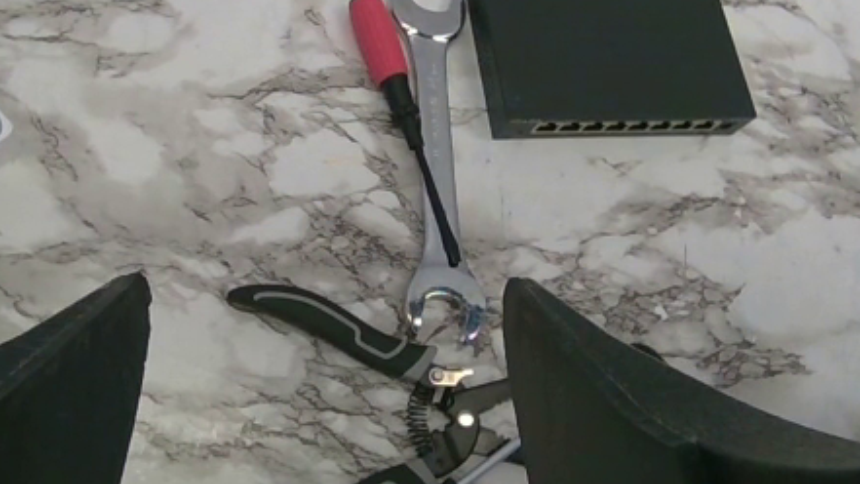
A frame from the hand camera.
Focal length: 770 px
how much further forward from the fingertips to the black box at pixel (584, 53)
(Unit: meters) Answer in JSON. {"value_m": 0.265}
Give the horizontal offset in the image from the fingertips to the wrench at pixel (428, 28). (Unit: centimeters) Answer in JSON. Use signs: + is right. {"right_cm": 4.7}
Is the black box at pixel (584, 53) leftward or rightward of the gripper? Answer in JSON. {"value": "right"}
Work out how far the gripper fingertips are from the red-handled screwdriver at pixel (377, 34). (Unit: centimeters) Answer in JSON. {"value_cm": 30.3}
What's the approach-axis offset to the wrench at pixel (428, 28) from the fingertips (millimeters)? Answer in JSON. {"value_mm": 283}
